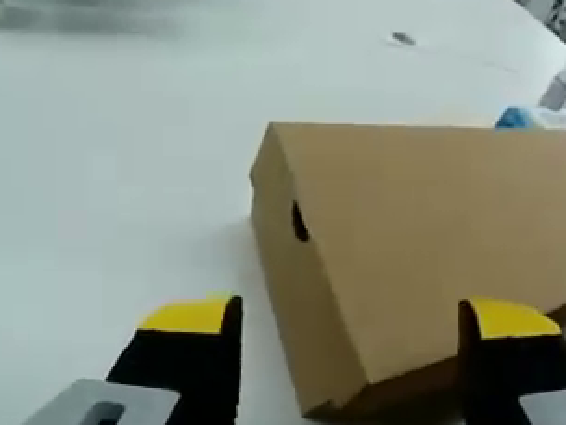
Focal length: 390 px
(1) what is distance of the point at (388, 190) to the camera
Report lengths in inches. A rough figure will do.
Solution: approx. 8 in
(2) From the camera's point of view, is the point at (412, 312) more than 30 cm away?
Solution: no
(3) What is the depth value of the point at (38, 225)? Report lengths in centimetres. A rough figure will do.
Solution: approx. 25 cm
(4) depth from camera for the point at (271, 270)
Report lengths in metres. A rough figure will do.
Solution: approx. 0.25 m
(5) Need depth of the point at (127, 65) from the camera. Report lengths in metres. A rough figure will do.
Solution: approx. 0.37 m
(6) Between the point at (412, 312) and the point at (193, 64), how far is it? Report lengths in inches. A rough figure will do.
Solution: approx. 14 in
